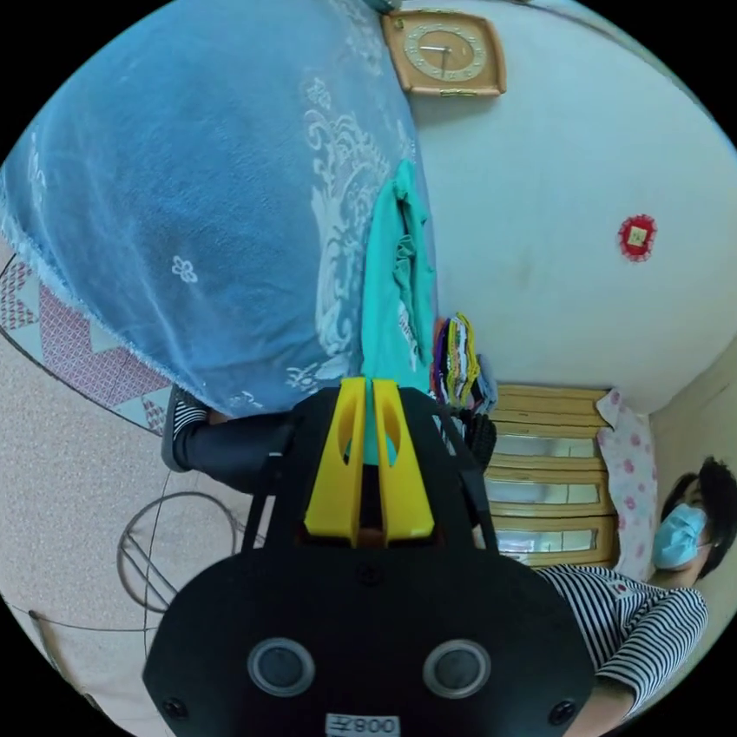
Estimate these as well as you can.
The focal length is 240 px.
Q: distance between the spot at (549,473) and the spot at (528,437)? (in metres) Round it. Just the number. 0.53
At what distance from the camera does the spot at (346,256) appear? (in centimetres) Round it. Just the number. 36
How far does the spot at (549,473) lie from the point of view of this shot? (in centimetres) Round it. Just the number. 221
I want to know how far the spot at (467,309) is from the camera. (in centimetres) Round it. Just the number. 211
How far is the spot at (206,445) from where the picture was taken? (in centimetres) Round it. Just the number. 59
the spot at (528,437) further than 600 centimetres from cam No
